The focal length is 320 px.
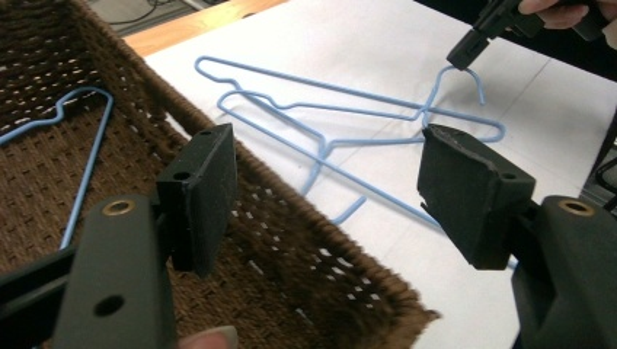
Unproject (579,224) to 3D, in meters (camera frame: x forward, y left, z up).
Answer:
(0.066, -0.057, -0.011)

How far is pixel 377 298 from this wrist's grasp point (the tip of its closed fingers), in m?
0.08

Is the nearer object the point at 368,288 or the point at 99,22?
the point at 368,288

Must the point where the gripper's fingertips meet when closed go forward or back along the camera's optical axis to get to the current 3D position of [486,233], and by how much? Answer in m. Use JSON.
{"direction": "back", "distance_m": 0.025}

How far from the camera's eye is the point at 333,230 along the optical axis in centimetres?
14.8

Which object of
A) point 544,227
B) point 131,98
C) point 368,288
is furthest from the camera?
point 131,98

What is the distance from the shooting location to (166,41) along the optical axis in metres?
0.47

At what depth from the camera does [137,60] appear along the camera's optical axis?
0.23 metres

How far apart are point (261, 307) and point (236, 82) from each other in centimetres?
27.3

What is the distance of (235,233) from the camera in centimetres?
26.2

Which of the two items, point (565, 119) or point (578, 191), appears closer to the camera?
point (578, 191)

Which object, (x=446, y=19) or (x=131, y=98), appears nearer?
(x=131, y=98)

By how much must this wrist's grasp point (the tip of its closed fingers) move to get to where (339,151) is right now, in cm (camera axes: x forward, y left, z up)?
(23.1, -2.9, 2.0)

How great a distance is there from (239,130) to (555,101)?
42.1cm

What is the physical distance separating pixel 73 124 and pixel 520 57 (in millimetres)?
610

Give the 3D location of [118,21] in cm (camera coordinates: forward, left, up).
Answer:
(167.6, 101.6, 82.3)

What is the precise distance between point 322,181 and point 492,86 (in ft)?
0.98

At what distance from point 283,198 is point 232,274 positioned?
0.372 feet

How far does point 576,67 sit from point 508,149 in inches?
9.94

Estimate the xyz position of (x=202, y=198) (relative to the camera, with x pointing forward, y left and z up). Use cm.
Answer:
(8.1, 2.7, -0.6)

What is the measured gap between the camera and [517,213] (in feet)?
0.26

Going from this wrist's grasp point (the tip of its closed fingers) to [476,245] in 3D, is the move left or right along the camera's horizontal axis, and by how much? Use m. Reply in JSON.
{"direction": "right", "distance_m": 0.041}

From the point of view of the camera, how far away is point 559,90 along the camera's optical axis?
0.44m

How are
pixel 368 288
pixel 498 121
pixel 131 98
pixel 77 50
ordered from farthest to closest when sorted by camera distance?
pixel 498 121 > pixel 77 50 > pixel 131 98 > pixel 368 288

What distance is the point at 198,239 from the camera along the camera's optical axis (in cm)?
8.1

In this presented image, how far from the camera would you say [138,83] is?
24.2cm

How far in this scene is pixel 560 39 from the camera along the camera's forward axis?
0.50 meters
